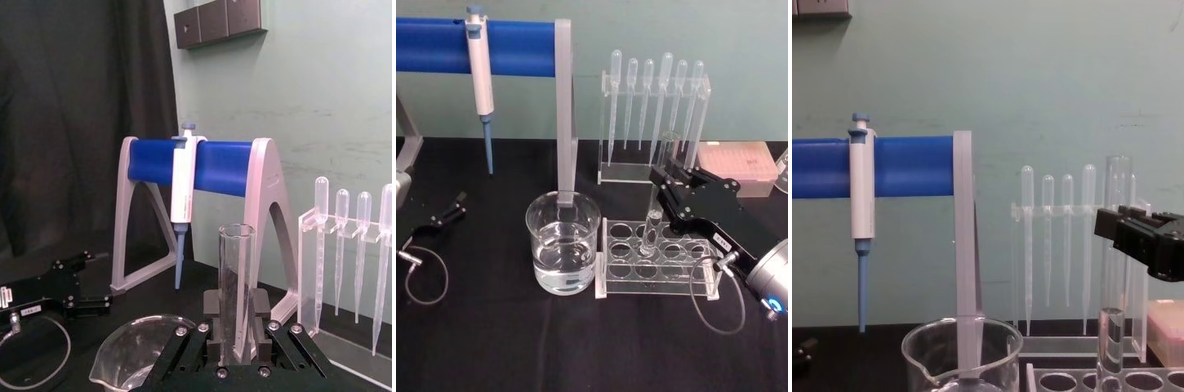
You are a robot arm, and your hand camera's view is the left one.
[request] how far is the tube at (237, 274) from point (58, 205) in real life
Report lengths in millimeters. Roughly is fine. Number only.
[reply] 800
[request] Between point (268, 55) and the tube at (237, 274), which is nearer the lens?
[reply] tube at (237, 274)
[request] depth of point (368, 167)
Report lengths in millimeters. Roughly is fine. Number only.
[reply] 683
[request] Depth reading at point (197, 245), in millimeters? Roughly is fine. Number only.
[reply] 1131
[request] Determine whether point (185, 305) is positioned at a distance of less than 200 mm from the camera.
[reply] Nope.
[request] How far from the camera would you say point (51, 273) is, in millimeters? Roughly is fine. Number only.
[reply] 434
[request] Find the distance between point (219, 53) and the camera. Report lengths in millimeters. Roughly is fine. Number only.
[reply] 846
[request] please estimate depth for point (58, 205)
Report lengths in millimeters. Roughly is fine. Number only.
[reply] 847
